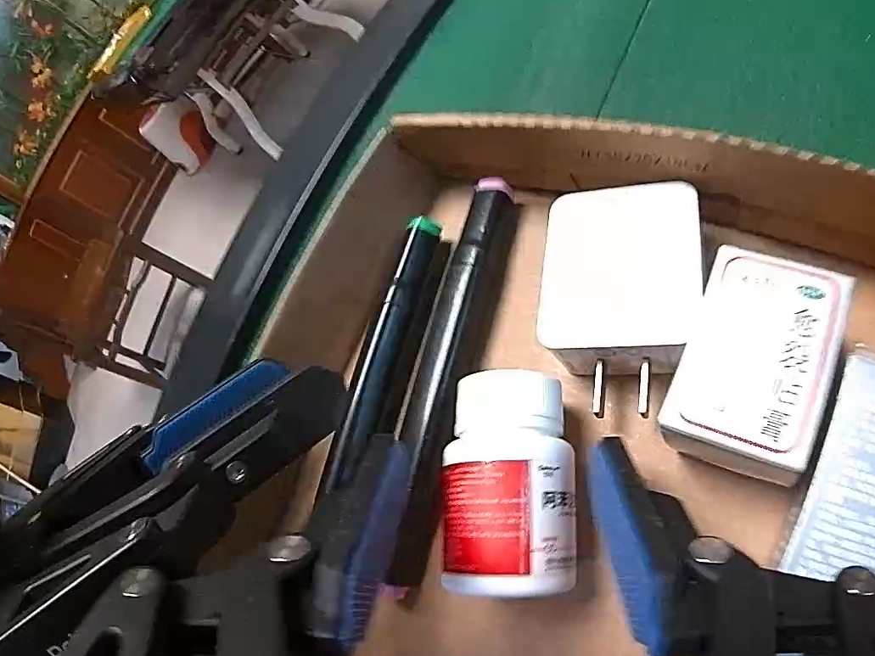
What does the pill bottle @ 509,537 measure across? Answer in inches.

1.2 inches

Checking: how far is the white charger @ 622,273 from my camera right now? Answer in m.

0.130 metres

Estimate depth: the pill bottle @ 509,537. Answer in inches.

4.3 inches

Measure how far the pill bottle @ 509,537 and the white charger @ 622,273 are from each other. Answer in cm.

7.0 centimetres

